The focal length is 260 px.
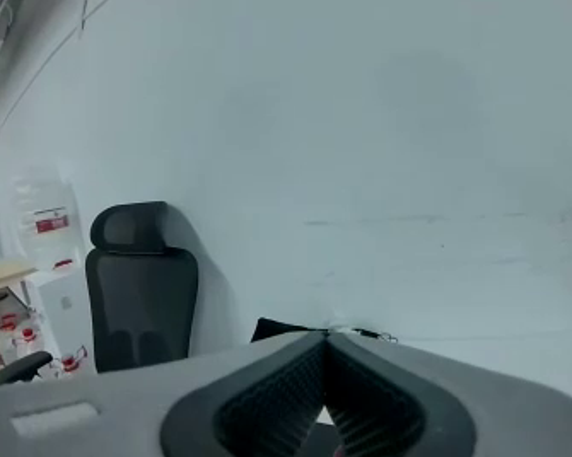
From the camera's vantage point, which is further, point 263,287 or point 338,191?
point 263,287

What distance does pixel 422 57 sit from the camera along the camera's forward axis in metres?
0.45

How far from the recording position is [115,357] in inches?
33.24

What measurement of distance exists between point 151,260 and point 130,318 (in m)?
0.24

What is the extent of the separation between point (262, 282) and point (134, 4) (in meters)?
1.22

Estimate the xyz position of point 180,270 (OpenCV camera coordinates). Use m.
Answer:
(-0.324, 0.129, 0.782)

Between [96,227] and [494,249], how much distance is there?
47.59 inches

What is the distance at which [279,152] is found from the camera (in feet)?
2.10

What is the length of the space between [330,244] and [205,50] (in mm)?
681

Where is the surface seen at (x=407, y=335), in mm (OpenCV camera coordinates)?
(298, 277, 588)

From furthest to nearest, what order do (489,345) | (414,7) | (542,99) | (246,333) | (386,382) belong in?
1. (246,333)
2. (489,345)
3. (414,7)
4. (542,99)
5. (386,382)

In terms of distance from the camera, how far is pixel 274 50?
0.59m

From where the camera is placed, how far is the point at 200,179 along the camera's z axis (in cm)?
76.9

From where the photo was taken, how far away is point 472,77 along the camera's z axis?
0.41 m

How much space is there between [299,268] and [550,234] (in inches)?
24.35

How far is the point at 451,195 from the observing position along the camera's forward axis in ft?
1.59

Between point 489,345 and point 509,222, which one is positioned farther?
point 489,345

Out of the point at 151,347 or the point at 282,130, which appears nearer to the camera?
the point at 282,130

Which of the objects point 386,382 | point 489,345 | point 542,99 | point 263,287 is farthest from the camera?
point 263,287

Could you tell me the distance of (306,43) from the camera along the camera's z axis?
0.55 meters

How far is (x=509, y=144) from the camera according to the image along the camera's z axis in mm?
406

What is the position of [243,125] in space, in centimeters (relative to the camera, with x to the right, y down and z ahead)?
(-12.0, -27.6, 67.1)

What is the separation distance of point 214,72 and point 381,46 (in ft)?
1.56
